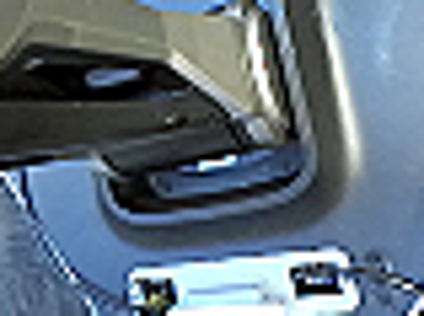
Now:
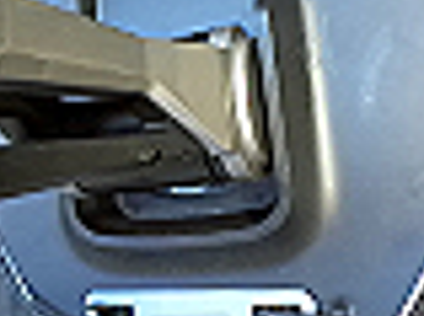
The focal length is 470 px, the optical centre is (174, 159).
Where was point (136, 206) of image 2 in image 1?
[168, 185]
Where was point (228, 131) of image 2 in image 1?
[249, 99]
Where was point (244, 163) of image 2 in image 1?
[265, 125]
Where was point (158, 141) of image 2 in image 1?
[182, 109]
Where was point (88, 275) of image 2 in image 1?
[129, 254]
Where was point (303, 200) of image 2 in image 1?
[328, 159]
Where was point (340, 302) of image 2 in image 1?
[374, 254]
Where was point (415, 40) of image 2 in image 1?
out of view
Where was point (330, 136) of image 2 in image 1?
[349, 96]
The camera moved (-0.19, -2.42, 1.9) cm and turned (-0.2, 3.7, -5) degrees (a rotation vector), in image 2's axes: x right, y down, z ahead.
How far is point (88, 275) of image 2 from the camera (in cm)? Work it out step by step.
Same point in image 1: (129, 254)
Lens distortion: small
Without the rotation = (129, 254) rotated by (0.2, -3.7, 5) degrees = (90, 247)
Shift in y = 247 - 275 = -28 px
Pixels from centre = 247 - 159 = 88 px
Depth = (focal length * move down - pixels from centre * move ahead) / shift = (470 * (-2.42) - 88 * 1.9) / (-28) = (-1137.4 - 167.2) / (-28) = -1304.6 / (-28) = 46.6 cm
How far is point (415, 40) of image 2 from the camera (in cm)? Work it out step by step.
Same point in image 1: out of view, so can't triangulate
Depth by eye: about 36.6 cm
